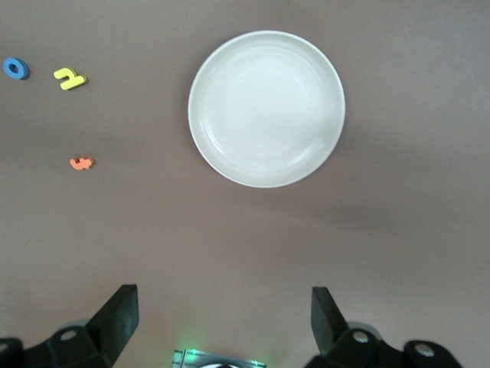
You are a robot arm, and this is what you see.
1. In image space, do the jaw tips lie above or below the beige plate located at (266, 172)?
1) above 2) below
2) below
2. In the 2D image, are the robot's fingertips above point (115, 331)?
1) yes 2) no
1) yes
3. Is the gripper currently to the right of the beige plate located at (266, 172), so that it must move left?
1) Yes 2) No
2) No
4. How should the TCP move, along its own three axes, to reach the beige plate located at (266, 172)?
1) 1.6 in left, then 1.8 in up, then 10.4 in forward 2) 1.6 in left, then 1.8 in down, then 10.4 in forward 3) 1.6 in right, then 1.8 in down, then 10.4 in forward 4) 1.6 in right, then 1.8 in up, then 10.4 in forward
4) 1.6 in right, then 1.8 in up, then 10.4 in forward
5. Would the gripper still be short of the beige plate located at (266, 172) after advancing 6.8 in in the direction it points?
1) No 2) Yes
2) Yes
